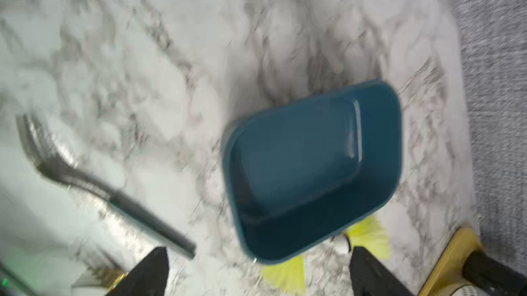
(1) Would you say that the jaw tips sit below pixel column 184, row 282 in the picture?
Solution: no
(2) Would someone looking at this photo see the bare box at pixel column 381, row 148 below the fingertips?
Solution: no
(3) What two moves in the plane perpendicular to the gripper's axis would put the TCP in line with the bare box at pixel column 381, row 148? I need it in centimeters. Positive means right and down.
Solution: [18.4, 7.8]
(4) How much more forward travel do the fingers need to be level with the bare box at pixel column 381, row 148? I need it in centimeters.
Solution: 21.4
